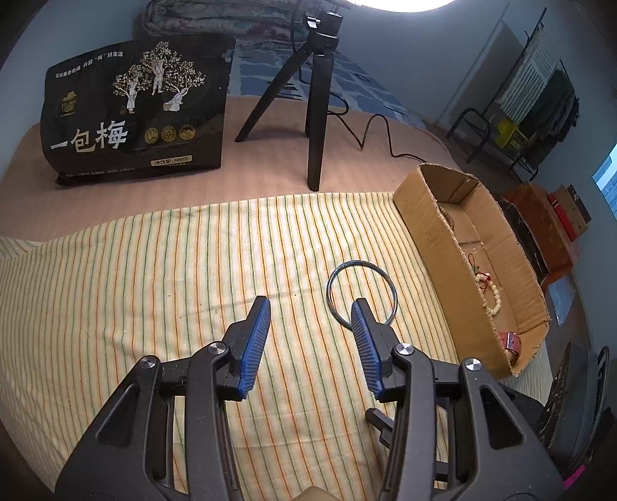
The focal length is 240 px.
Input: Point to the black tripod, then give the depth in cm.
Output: x=314, y=100, 21.6 cm
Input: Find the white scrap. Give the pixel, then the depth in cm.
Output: I don't see a white scrap.
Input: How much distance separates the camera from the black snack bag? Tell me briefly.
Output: Around 16.0 cm.
